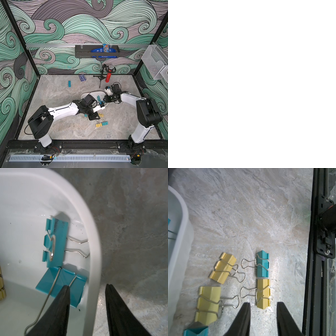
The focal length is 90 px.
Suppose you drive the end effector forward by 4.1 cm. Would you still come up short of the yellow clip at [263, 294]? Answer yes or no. Yes.
